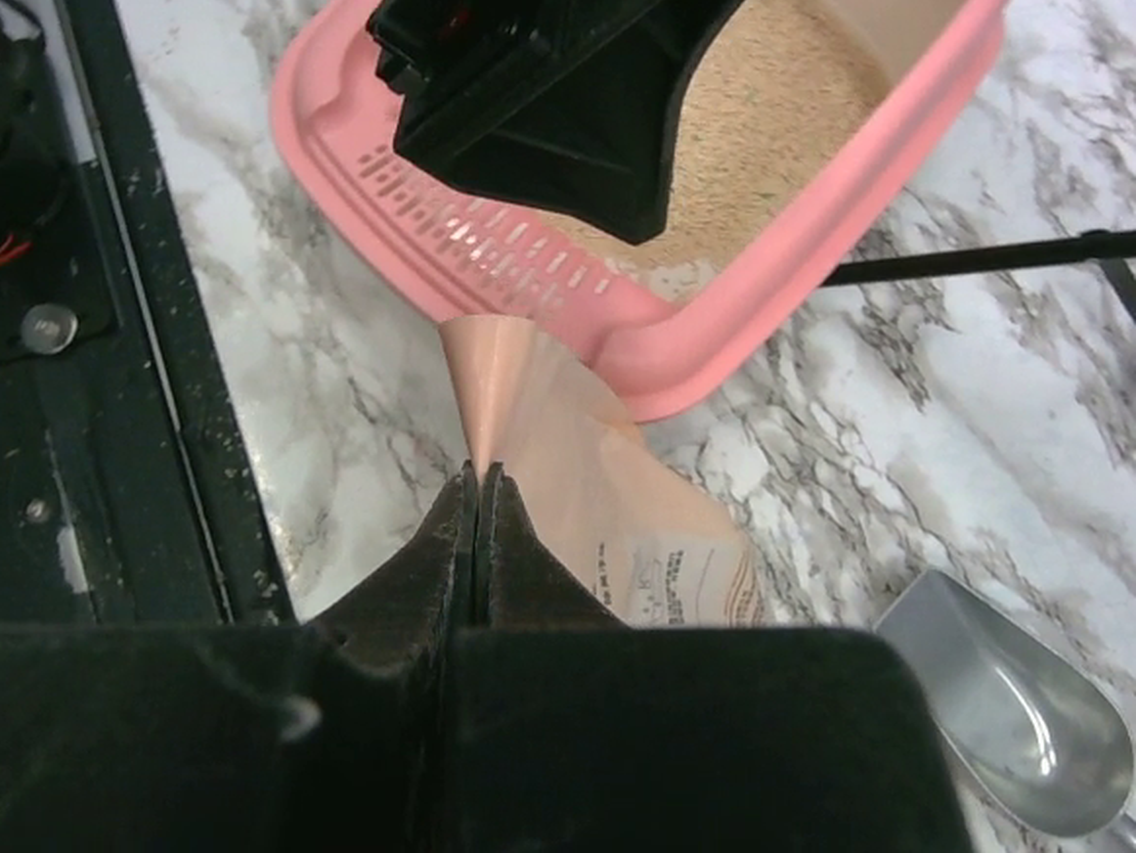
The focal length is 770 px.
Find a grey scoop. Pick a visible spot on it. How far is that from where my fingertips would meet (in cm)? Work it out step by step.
Where the fingertips would meet: pixel (484, 489), depth ~ 14.9 cm
Grey scoop: pixel (1000, 707), depth ~ 41.4 cm
Forward = object depth - fingertip depth = 41.4 - 14.9 = 26.5 cm
Right of the fingertips ~ 27.1 cm
Down from the fingertips ~ 15.5 cm
Total distance = sqrt(forward**2 + right**2 + down**2) = sqrt(26.5**2 + 27.1**2 + 15.5**2) = 41.0 cm
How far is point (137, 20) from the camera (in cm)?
48.1
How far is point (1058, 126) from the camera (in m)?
0.504
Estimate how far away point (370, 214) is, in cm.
36.3
